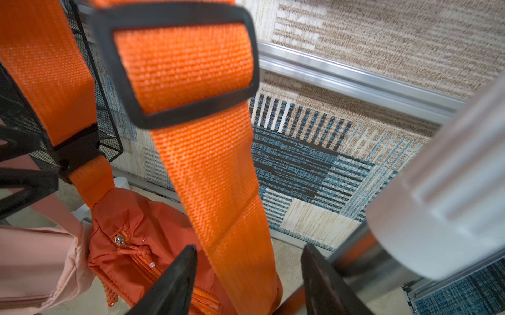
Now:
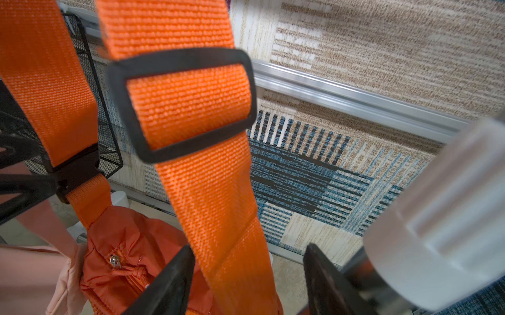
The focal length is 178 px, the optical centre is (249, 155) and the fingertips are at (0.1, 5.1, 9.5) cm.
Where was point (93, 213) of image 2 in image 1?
[97, 194]
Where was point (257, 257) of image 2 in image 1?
[258, 236]
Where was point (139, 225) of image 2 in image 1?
[142, 207]
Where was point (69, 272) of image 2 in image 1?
[77, 250]
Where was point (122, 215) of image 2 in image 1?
[125, 197]
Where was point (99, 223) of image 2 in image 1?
[102, 204]
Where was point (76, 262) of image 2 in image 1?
[83, 241]
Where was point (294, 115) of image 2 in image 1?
[296, 100]
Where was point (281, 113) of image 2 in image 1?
[282, 97]
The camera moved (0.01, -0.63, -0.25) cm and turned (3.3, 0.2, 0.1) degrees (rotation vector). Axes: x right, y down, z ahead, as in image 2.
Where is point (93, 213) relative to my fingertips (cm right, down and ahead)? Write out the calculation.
In image 1: (97, 194)
Lens distortion: small
Without the rotation = (97, 194) rotated by (-3.3, -0.2, -0.1) degrees = (94, 205)
Shift in y = 205 - 213 = -8 px, too small to triangulate
Estimated depth ~ 21.7 cm
Right of the camera ~ -19.1 cm
Down from the camera ~ 6.6 cm
From the fingertips = (right, down, depth) - fingertips = (-19.1, 6.6, 21.7) - (0.1, 5.1, 9.5) = (-19.2, 1.5, 12.2) cm
Between the fingers? no
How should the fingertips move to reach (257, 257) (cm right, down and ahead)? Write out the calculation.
In image 1: (258, 236)
Lens distortion: small
Without the rotation = (258, 236) rotated by (-3.3, -0.2, -0.1) degrees = (258, 249)
Shift in y = 249 - 257 = -8 px, too small to triangulate
Estimated depth ~ 10.3 cm
Right of the camera ~ 0.5 cm
Down from the camera ~ 5.5 cm
From the fingertips = (right, down, depth) - fingertips = (0.5, 5.5, 10.3) - (0.1, 5.1, 9.5) = (0.4, 0.4, 0.8) cm
Between the fingers? yes
